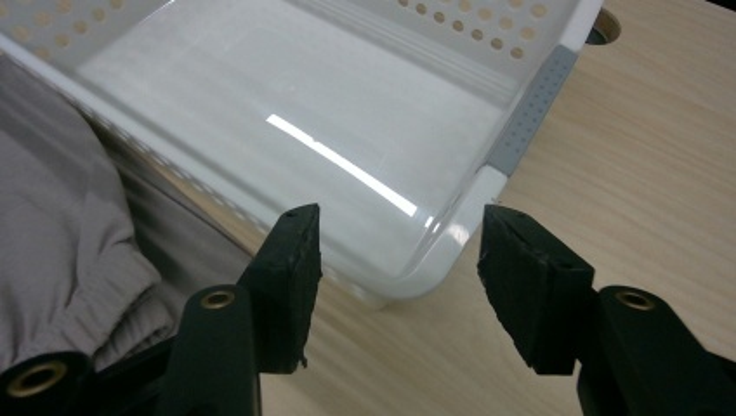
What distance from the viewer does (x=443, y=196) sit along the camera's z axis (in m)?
0.23

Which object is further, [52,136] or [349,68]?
[349,68]

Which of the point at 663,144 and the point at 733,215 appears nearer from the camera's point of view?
the point at 733,215

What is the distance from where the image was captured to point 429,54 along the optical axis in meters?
0.28

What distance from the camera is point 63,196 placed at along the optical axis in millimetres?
201

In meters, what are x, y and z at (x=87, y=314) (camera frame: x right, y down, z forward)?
(-0.126, 0.048, 0.169)

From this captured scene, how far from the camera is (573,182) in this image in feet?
0.78

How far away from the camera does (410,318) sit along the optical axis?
0.20 meters

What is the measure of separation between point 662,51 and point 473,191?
27.1 centimetres

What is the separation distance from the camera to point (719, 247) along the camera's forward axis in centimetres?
22.2

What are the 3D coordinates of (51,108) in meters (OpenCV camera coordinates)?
(-0.183, -0.058, 0.217)

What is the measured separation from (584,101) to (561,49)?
0.12 meters

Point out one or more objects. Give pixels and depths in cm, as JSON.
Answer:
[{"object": "basket", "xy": [528, 96], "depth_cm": 15.9}, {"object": "garment", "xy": [61, 227], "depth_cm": 19.3}]

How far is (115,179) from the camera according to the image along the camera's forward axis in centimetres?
19.1

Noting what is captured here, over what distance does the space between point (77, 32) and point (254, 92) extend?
123 mm

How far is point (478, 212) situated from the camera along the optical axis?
136 mm

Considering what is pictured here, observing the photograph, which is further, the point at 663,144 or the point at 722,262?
the point at 663,144

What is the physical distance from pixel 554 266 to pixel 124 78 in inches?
11.84
